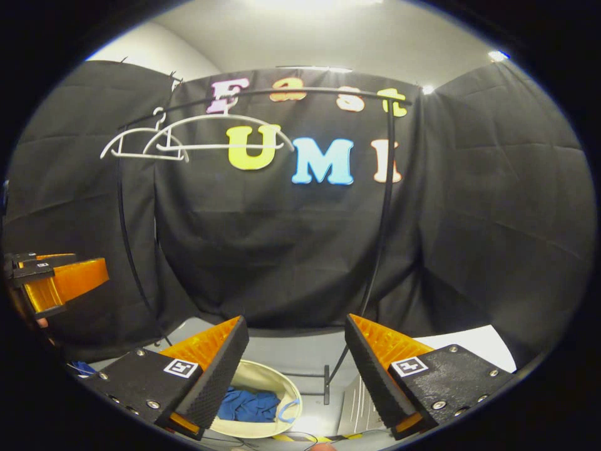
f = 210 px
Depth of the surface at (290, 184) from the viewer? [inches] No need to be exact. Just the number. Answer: 43
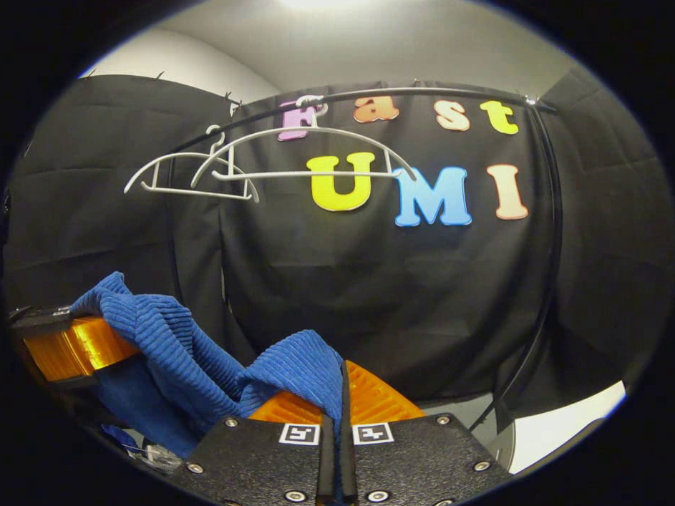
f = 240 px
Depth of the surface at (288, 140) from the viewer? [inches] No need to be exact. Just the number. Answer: 41
